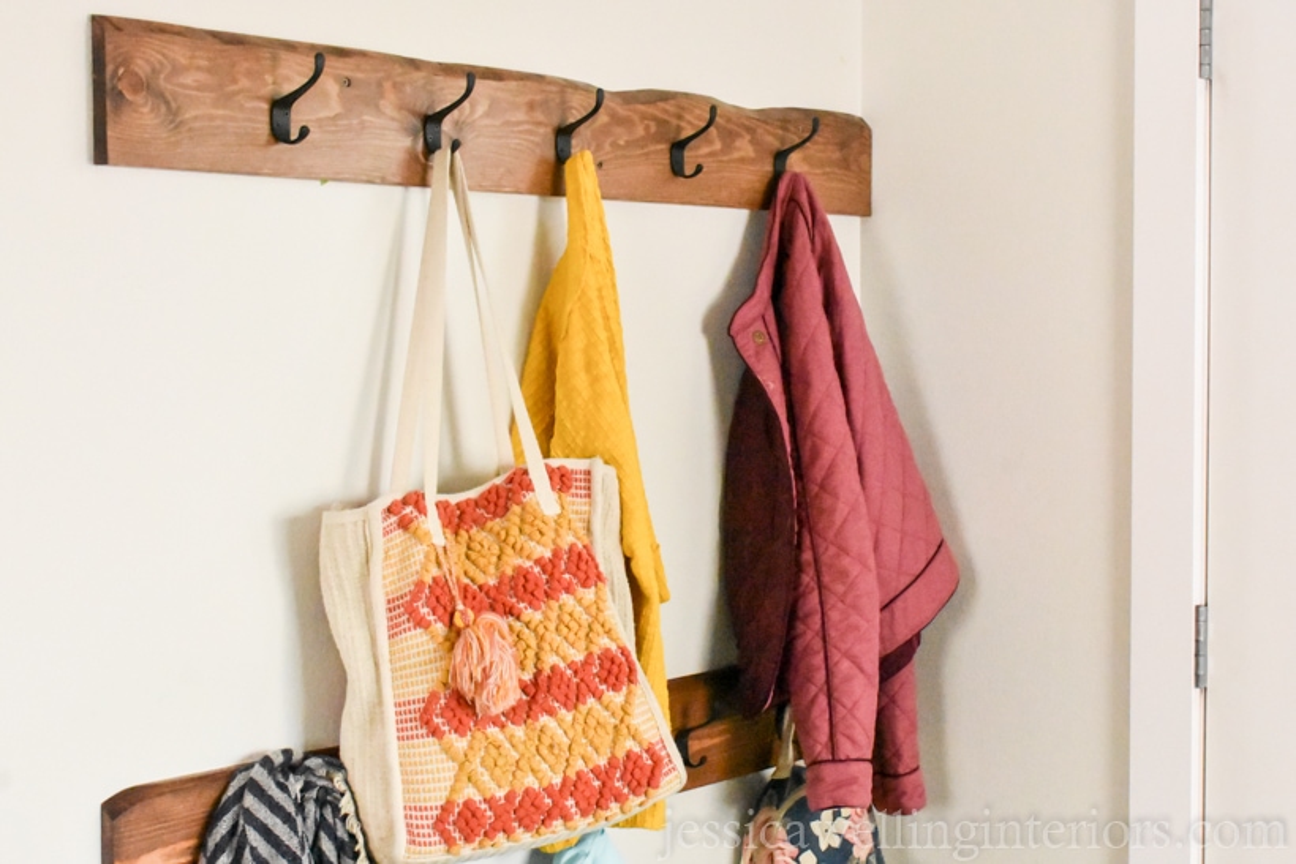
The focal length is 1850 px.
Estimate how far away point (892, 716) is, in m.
2.096
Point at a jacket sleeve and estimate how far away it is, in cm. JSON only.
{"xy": [828, 542], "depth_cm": 198.5}
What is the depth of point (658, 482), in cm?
204.2
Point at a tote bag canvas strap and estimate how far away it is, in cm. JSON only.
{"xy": [435, 353], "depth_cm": 177.3}
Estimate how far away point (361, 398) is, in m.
1.817
